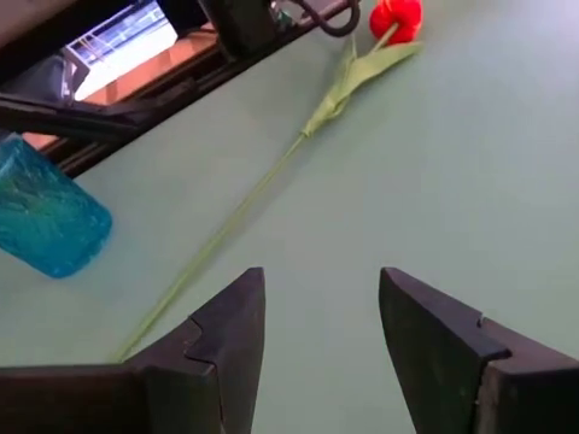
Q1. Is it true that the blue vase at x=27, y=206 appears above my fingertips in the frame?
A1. yes

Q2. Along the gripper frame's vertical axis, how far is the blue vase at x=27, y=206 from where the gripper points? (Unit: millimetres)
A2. down by 21 millimetres

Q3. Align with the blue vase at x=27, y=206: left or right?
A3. left

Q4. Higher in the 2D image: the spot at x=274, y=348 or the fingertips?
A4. the fingertips

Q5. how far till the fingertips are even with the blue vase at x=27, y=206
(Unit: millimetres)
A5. 125 millimetres

